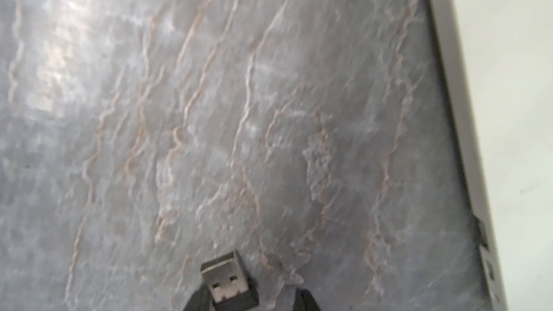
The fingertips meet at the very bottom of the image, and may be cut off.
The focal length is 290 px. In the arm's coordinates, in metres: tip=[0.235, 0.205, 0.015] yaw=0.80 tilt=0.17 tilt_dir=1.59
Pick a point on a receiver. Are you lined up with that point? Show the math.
Receiver: pixel (228, 285)
Spot straight below the gripper: (249, 303)
Gap right in the image ≈ -0.006 m
Gap up in the image ≈ 0.008 m
Image right, in the arm's axes = (cos(yaw), sin(yaw)) = (cos(0.80), sin(0.80)) = (0.697, 0.717)
Image up, in the arm's axes = (-sin(yaw), cos(yaw)) = (-0.717, 0.697)
Move = gap right × image right + gap up × image up = -0.006 × (0.697, 0.717) + 0.008 × (-0.717, 0.697) = (-0.010, 0.001) m
New position = tip + move = (0.235, 0.205) + (-0.010, 0.001) = (0.225, 0.206) m
Length of the move = √((-0.010)² + 0.001²) = 0.010 m
Lined up (within 0.02 m)? 0.010 < 0.02, so yes
